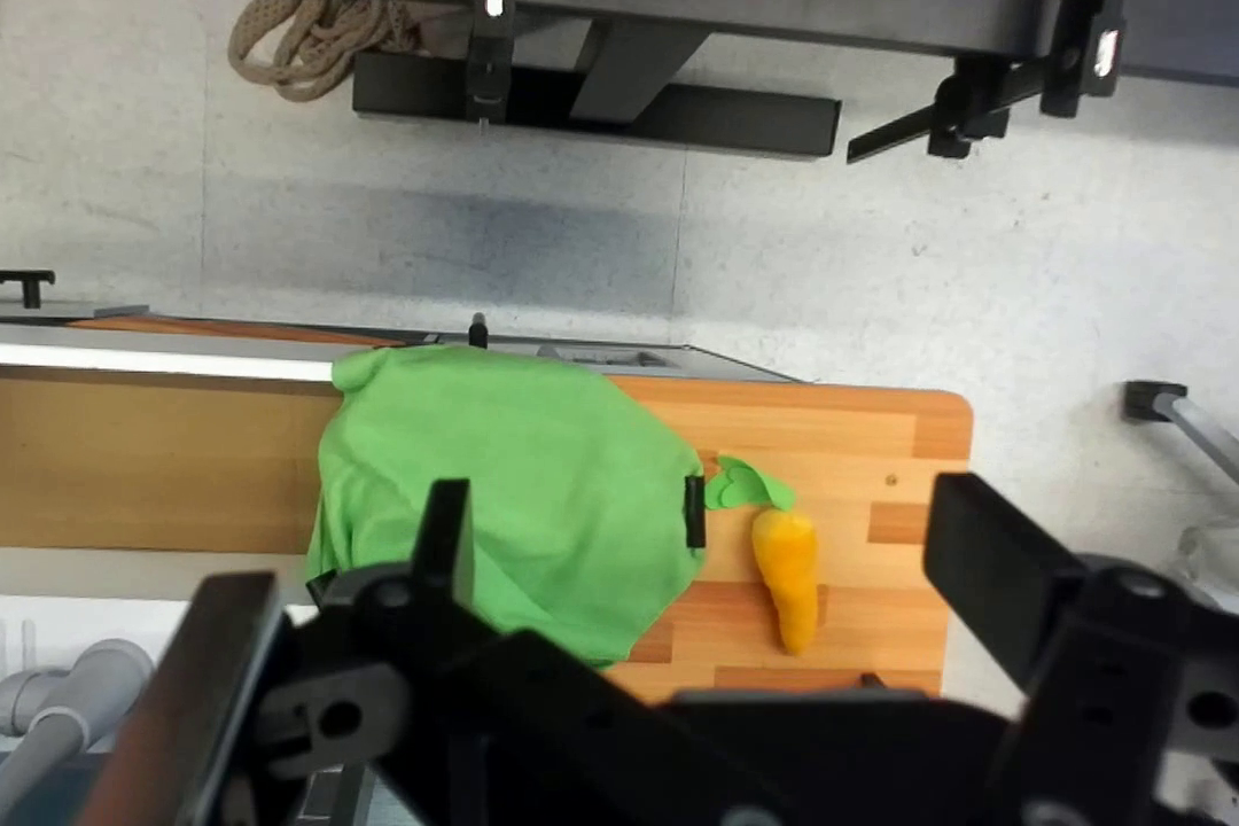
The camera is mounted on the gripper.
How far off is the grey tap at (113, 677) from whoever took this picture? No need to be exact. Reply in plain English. The camera is separated from the grey tap at (113, 677) by 0.54 m.
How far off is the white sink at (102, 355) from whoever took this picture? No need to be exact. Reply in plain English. The camera is separated from the white sink at (102, 355) by 0.55 m.
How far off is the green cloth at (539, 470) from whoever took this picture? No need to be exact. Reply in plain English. The camera is separated from the green cloth at (539, 470) by 0.56 m.
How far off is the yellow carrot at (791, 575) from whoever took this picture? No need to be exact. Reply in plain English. The camera is separated from the yellow carrot at (791, 575) by 0.54 m.
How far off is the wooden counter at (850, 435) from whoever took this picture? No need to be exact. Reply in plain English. The camera is separated from the wooden counter at (850, 435) by 0.57 m.
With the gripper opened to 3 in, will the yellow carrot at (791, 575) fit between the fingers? Yep
